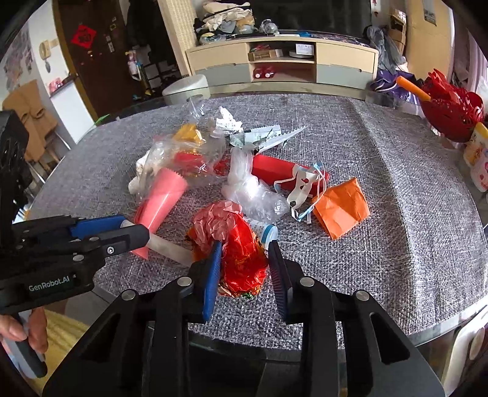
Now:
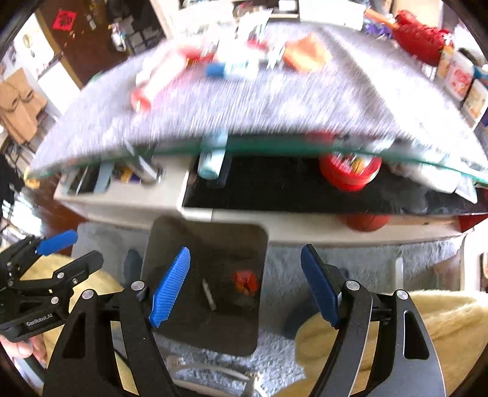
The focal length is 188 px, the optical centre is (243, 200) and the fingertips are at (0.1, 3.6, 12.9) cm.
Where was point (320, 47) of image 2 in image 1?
[360, 199]
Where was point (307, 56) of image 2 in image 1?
[344, 211]
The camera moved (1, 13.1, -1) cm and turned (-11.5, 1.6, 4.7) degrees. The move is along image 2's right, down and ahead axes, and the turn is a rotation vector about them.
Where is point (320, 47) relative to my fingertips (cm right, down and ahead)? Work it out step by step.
In image 1: (360, 199)
Lens distortion: too large to triangulate
Depth ≈ 14.3 cm
Right of the camera ≈ 8.5 cm
Down from the camera ≈ -16.9 cm
From the fingertips = (right, down, depth) - fingertips = (8.5, -16.9, 14.3) - (0.1, 3.6, 12.9) = (8.4, -20.5, 1.4) cm
Between the fingers? no
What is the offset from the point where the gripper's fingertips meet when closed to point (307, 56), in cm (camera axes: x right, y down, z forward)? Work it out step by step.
In image 1: (344, 211)
Lens distortion: too large to triangulate
Depth ≈ 15.3 cm
Right of the camera ≈ 7.1 cm
Down from the camera ≈ -15.8 cm
From the fingertips = (right, down, depth) - fingertips = (7.1, -15.8, 15.3) - (0.1, 3.6, 12.9) = (7.0, -19.4, 2.4) cm
Between the fingers? no
